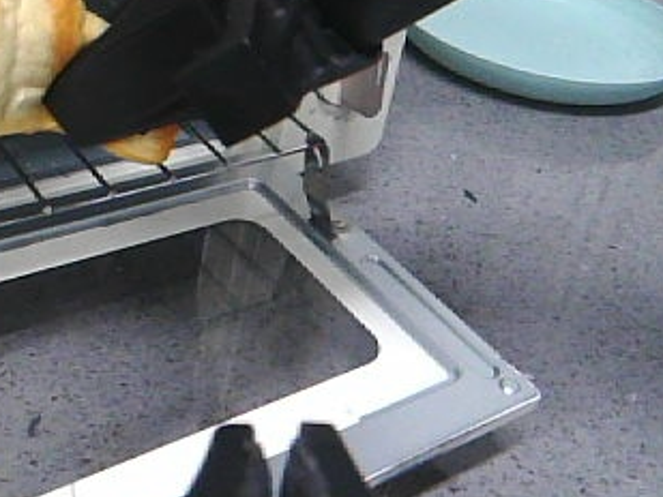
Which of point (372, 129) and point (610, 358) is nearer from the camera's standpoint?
point (610, 358)

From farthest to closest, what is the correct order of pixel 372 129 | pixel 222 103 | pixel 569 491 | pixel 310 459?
pixel 372 129
pixel 569 491
pixel 222 103
pixel 310 459

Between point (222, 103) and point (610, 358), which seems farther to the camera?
point (610, 358)

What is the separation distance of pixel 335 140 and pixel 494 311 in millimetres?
100

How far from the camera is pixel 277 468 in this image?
0.281m

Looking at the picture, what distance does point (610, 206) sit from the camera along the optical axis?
0.526 m

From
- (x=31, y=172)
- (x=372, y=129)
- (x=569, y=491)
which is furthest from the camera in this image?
(x=372, y=129)

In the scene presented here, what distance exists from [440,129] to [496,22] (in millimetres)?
162

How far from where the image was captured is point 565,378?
41.4 cm

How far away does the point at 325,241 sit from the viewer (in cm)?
39.5

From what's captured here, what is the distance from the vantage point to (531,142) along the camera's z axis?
22.41 inches

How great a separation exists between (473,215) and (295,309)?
0.444 ft

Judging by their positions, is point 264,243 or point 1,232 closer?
point 1,232

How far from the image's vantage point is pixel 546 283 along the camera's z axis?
0.464 m

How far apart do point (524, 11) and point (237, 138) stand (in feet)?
1.565

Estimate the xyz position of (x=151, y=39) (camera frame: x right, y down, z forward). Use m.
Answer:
(-0.047, -0.054, 0.269)

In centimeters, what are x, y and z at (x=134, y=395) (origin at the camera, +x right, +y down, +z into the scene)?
(-6.9, 5.1, 36.8)

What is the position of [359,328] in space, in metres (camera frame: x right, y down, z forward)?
(0.009, 0.028, 0.366)

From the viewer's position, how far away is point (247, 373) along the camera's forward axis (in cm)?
38.5

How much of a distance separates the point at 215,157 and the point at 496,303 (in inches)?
5.21

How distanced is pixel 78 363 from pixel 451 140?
0.258 m

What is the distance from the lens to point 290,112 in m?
0.268

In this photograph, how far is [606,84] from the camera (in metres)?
0.586
